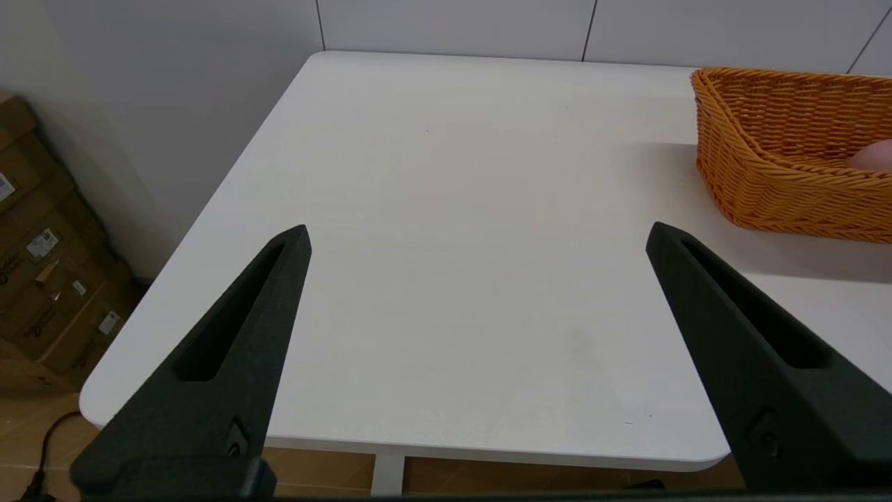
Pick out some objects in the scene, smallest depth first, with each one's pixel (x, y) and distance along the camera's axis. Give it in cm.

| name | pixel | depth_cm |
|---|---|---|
| brown wicker basket | [774, 148] | 49.2 |
| brown cardboard box | [26, 162] | 87.5 |
| brown cardboard box | [27, 213] | 89.5 |
| brown cardboard box | [44, 307] | 96.0 |
| brown cardboard box | [70, 231] | 98.4 |
| brown cardboard box | [66, 364] | 103.4 |

